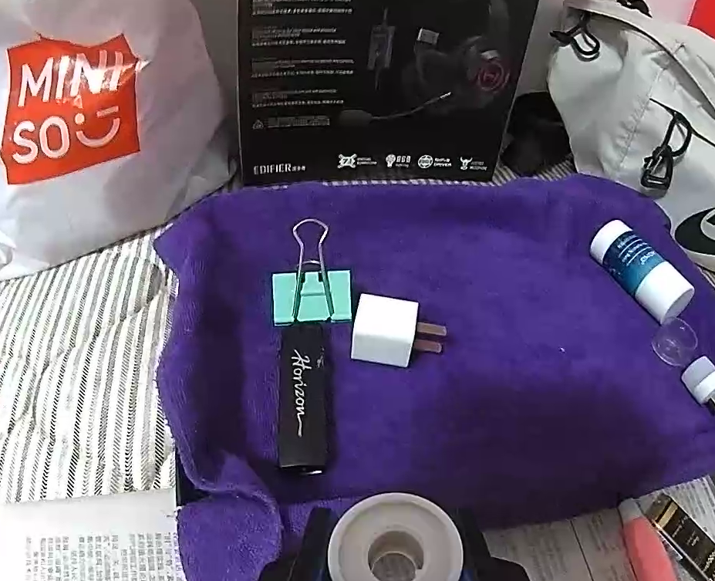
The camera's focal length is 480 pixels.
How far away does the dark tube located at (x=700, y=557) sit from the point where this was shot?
15.2 cm from the camera.
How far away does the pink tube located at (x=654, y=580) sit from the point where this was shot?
14.5 cm from the camera.
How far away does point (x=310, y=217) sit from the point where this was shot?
29.3 cm from the camera.
